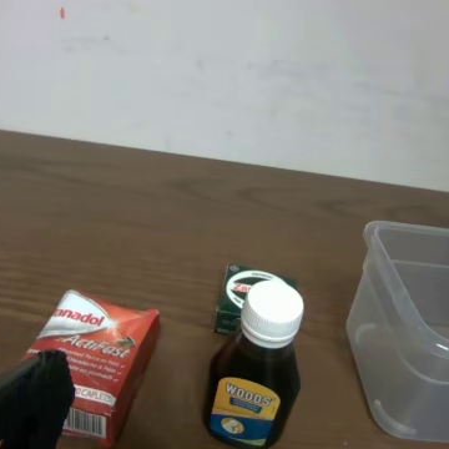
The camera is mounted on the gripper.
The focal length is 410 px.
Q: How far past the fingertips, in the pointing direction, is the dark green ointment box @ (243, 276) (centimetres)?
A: Roughly 21.9 centimetres ahead of the tips.
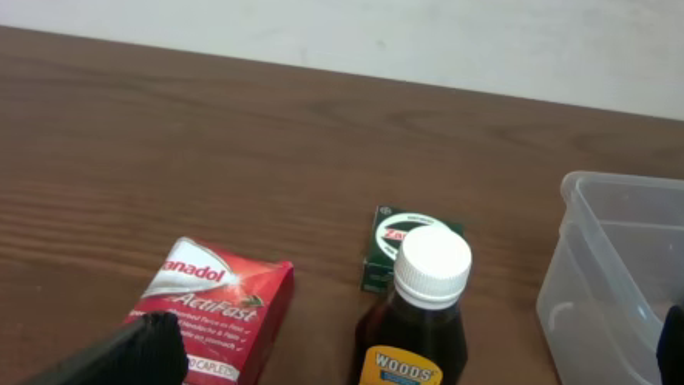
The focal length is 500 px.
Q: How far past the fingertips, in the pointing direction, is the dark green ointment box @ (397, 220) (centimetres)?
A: Roughly 22.0 centimetres ahead of the tips.
